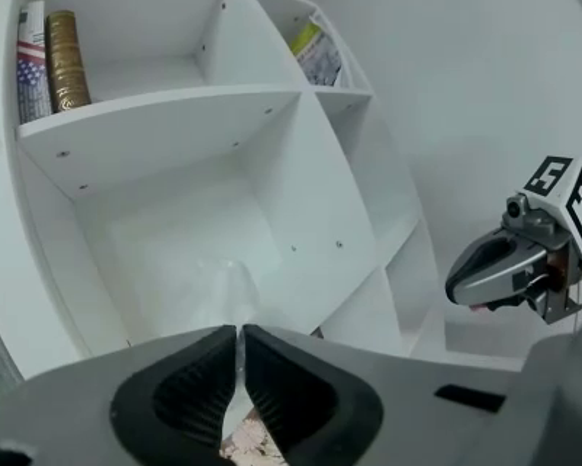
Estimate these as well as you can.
Depth to pixel x=254, y=382, please.
A. 10 centimetres B. 6 centimetres
-> A
Depth-wise, which is further back, pixel x=99, y=116 or pixel x=299, y=51?
A. pixel x=99, y=116 B. pixel x=299, y=51
-> B
I'd like the distance from the camera to pixel x=111, y=183.
A. 30 centimetres B. 14 centimetres
-> A
Give the depth of pixel x=169, y=257 relative to the camera.
A. 9 centimetres B. 4 centimetres C. 18 centimetres D. 38 centimetres
-> D
